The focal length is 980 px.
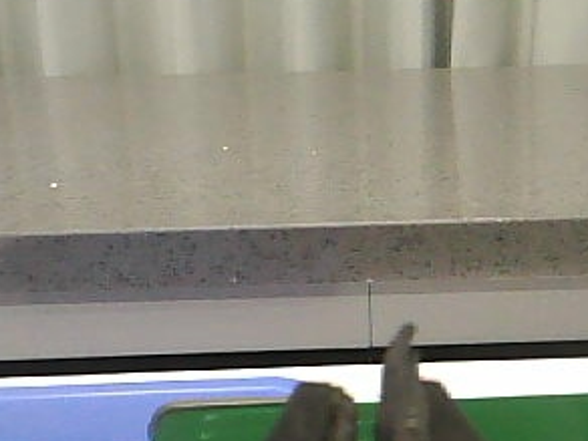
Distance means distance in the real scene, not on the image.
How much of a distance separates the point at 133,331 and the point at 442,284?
198 millimetres

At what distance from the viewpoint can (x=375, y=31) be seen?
46.15 inches

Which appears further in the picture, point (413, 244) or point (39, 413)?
point (413, 244)

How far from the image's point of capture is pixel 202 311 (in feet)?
2.07

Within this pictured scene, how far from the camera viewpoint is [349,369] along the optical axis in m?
0.63

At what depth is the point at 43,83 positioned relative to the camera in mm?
1196

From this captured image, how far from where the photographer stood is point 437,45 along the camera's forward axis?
118.4 cm

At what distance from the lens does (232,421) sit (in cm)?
42.7

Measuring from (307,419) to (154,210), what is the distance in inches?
22.09

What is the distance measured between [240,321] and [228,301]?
1.6 centimetres

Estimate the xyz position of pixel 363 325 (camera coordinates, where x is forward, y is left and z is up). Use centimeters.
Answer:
(62.9, -4.4, -6.7)

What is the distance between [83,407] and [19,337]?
0.395 ft

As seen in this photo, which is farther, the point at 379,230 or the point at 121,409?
the point at 379,230

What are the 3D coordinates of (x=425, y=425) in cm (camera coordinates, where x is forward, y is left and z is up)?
(10.2, -1.4, -2.1)

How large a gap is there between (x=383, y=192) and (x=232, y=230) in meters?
0.12

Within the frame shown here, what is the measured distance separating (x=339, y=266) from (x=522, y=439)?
0.23m

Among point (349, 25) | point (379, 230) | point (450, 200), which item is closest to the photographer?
point (379, 230)

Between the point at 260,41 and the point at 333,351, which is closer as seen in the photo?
the point at 333,351

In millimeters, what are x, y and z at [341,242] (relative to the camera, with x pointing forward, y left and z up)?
(608, -29, -14)

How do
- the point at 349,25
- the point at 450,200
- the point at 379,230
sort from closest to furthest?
the point at 379,230, the point at 450,200, the point at 349,25

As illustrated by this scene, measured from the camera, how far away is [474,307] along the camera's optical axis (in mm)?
618

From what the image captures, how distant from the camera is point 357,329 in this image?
63.0 centimetres

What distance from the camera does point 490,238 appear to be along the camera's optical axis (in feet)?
1.97
